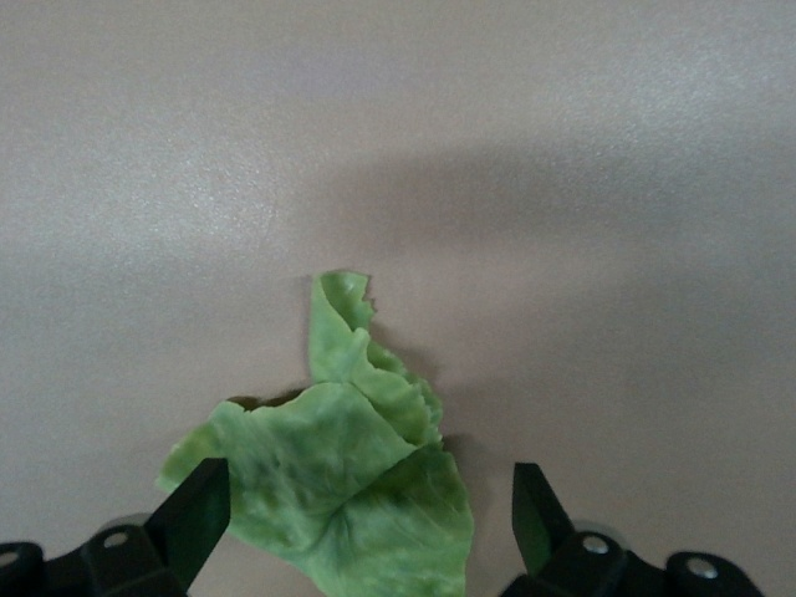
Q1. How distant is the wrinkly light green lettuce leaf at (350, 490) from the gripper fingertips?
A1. 0.9 cm.

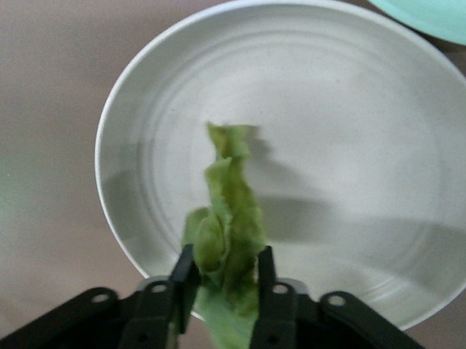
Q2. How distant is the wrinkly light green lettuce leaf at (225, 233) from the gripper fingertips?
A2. 3.5 cm.

